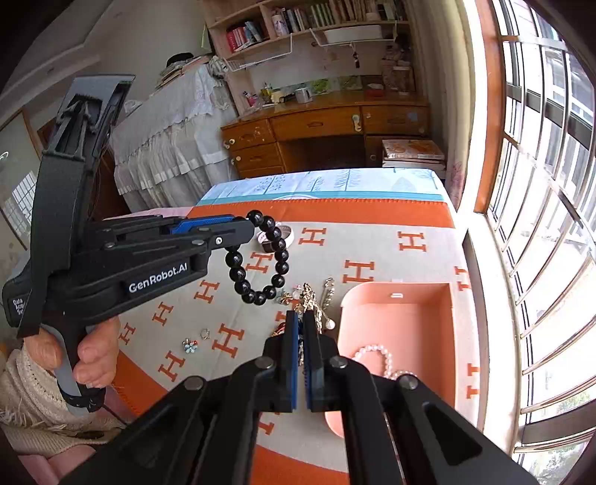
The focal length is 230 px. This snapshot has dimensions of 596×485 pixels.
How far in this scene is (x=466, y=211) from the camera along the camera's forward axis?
2.145 feet

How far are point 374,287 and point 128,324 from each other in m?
0.486

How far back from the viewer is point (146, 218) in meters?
0.149

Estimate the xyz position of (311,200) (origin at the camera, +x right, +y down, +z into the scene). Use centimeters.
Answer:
(2.7, -12.3, 48.4)

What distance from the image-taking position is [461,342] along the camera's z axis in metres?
0.214

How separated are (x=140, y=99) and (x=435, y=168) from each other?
92.07 inches

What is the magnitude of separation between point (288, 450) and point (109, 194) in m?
3.210

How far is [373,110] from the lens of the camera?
88.2cm

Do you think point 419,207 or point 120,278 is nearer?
point 120,278

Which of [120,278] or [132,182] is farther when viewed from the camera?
[132,182]

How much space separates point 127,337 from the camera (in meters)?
0.352

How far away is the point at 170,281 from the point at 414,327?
0.877ft

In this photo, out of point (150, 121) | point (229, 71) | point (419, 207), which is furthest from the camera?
point (150, 121)

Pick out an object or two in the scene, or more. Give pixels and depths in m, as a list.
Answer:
- orange tray (402, 317): 0.262 m
- desk (320, 123): 1.024 m

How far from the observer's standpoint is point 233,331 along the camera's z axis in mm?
314

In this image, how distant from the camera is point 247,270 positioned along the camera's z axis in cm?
39.4

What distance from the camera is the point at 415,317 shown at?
25.6cm

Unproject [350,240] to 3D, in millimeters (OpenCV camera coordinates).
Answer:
(87, -28, 379)
